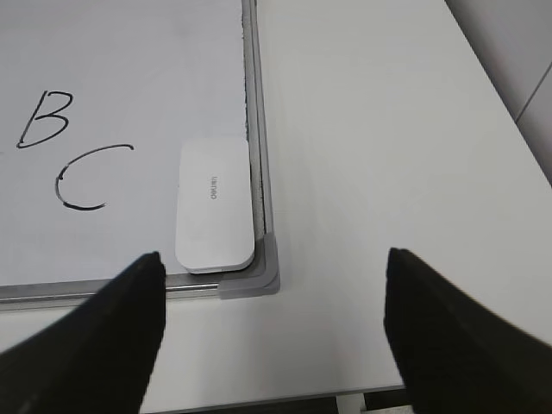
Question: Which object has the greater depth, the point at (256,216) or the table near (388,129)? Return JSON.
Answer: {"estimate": "table near (388,129)"}

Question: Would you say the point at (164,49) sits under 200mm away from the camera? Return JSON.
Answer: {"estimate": false}

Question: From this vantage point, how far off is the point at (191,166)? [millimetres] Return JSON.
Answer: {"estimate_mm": 369}

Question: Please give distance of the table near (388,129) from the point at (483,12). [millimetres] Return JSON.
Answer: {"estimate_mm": 227}

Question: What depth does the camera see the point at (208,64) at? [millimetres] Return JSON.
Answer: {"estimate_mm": 486}

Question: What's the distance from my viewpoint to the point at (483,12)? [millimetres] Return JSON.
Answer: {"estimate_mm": 525}

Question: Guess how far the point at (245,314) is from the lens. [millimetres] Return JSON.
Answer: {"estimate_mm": 326}

